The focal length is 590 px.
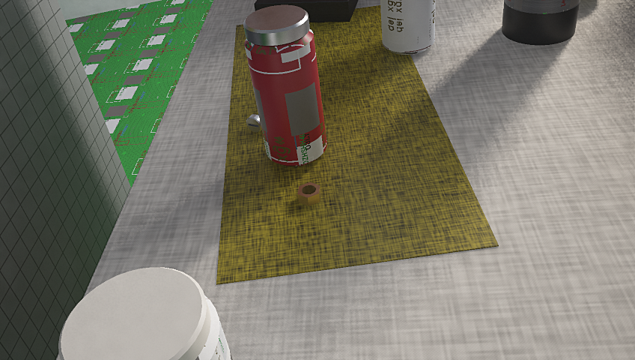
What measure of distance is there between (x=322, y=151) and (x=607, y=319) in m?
0.29

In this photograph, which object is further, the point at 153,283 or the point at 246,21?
the point at 246,21

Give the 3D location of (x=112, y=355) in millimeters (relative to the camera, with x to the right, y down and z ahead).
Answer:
(-106, 90, 302)

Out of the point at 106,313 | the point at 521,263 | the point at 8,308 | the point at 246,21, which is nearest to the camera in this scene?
the point at 106,313

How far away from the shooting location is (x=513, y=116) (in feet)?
1.96

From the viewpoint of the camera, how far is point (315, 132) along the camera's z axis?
0.55 m

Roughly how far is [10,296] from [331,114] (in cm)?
57.0

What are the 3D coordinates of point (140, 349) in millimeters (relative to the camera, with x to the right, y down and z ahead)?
(-91, 88, 303)

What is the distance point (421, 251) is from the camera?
0.46 meters

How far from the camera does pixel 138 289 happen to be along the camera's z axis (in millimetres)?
336

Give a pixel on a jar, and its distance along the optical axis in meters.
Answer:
(286, 84), 0.509 meters

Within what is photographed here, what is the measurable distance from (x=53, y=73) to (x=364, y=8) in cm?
55.9

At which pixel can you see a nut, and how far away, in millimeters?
(309, 193), 535 millimeters

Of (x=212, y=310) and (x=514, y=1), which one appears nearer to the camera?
(x=212, y=310)

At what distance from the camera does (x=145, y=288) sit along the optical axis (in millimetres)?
337

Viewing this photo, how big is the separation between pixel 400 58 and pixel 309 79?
0.24m

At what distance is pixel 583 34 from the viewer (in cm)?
72.0

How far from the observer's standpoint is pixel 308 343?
0.41m

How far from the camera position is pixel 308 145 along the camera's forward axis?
553mm
